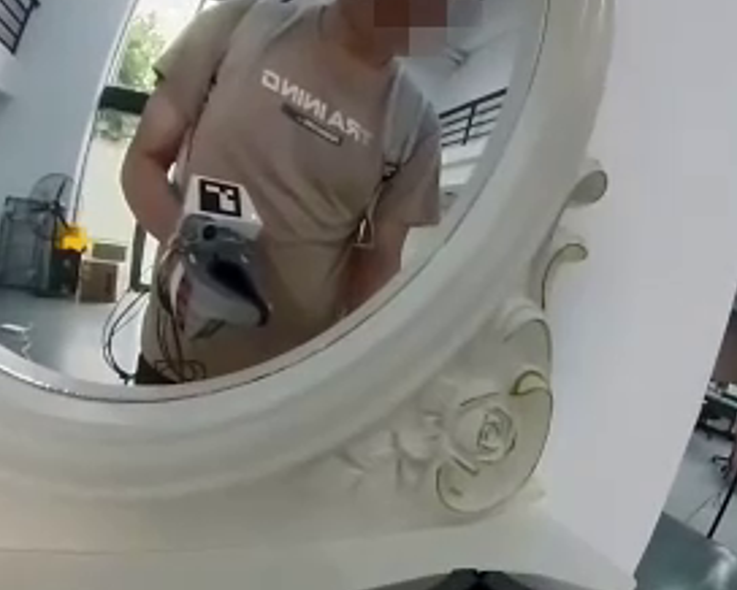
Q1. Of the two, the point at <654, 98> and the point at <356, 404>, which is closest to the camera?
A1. the point at <356, 404>

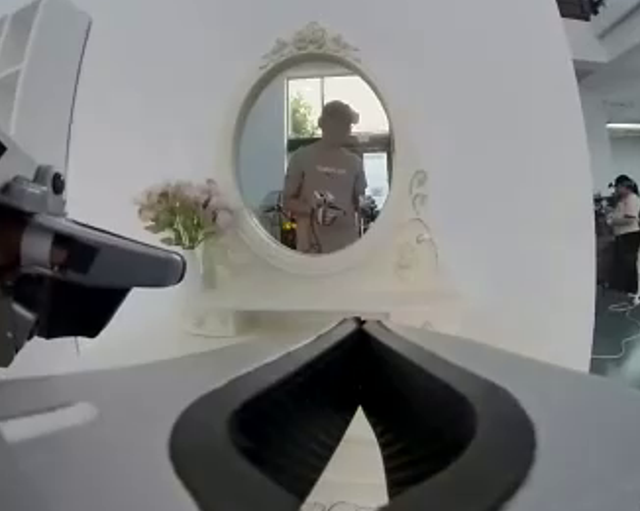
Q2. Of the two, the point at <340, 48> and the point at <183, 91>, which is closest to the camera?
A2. the point at <340, 48>

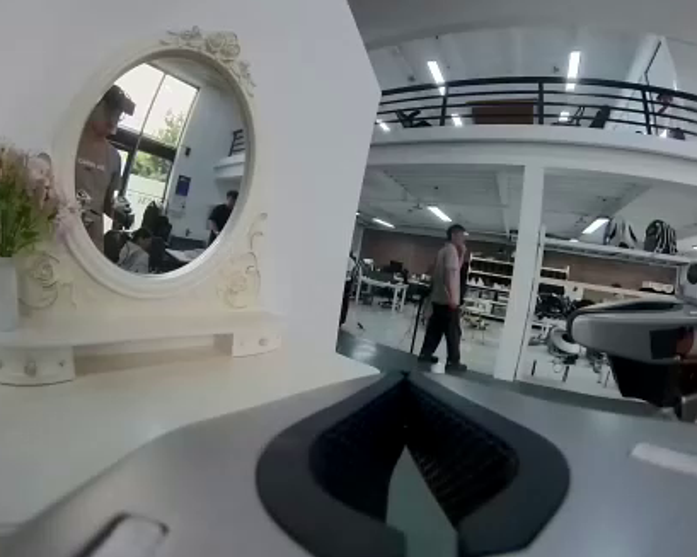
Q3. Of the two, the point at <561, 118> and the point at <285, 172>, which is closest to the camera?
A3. the point at <285, 172>

